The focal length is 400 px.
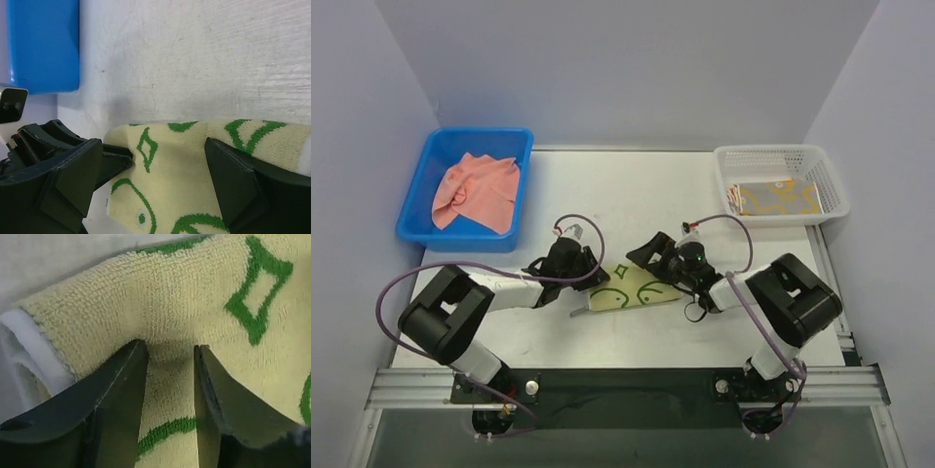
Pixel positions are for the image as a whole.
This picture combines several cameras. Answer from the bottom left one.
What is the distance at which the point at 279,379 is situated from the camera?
0.20m

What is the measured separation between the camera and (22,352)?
0.404 feet

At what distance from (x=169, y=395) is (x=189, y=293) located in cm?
4.1

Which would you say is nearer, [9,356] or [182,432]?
[9,356]

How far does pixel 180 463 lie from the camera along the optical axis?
17.2cm

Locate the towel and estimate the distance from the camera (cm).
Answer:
[283, 313], 18.6 cm

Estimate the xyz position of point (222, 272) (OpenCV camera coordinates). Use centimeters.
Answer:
(2.6, -3.1, 15.4)

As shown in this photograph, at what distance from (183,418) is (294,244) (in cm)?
9.4

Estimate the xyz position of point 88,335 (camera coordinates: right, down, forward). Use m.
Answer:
(-0.020, -0.005, 0.125)

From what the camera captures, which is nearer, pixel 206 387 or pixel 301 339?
pixel 206 387

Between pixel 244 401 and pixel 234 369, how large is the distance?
0.09 m

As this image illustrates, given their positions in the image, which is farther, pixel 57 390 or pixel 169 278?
pixel 169 278

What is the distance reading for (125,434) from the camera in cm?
11.7

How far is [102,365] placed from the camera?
4.67 inches

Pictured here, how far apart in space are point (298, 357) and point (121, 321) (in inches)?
4.36

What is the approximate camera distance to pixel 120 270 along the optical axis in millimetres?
132

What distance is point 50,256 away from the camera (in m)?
0.12

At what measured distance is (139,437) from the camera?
15.6cm
